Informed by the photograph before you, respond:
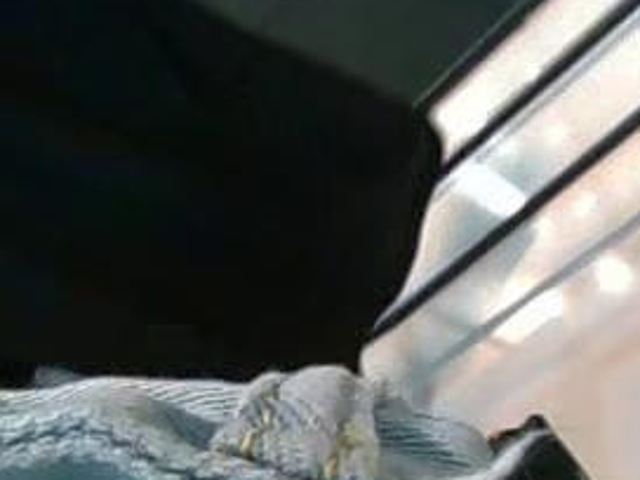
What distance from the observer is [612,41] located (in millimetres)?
981

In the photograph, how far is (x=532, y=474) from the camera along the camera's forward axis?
7.7 cm

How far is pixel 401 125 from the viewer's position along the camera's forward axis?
2.945 ft

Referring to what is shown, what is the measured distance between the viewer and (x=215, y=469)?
0.072 meters

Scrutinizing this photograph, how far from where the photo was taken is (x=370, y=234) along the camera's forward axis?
2.965 ft

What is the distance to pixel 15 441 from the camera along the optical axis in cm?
8.1

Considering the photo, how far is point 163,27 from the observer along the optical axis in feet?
2.416

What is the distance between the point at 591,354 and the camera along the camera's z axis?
856mm
